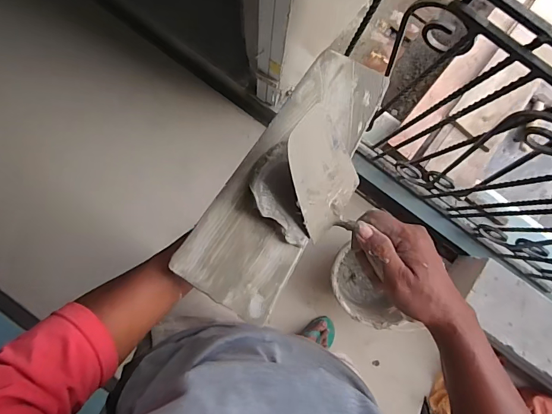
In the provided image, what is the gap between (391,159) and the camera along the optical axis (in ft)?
4.124

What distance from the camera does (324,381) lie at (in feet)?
1.197

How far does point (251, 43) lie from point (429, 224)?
2.814 feet

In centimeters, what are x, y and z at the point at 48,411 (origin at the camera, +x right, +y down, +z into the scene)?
(-19.1, 17.1, 34.6)

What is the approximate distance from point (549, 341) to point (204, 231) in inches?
49.96

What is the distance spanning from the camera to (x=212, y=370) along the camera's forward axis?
36.5cm

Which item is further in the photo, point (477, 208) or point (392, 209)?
point (392, 209)

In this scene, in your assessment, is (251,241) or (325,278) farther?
(325,278)

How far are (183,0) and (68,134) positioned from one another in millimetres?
739

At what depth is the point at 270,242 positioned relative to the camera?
40.7 centimetres

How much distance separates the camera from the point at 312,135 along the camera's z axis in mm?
352

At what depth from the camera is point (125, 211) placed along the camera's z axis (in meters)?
1.648

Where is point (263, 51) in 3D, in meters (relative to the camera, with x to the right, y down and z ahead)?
(-0.031, -0.392, 0.959)

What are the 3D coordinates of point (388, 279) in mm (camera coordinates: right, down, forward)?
(109, 69, 384)

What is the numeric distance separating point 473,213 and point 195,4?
138.4cm

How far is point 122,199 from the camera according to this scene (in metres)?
1.642

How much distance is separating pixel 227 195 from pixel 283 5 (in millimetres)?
468

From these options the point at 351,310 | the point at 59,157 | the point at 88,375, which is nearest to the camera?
the point at 88,375

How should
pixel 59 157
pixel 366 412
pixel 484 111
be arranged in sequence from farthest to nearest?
pixel 59 157 → pixel 484 111 → pixel 366 412

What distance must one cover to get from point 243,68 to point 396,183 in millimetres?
655

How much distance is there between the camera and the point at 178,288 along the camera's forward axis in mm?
448

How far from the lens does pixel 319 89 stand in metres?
0.429

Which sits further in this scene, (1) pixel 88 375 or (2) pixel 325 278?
(2) pixel 325 278
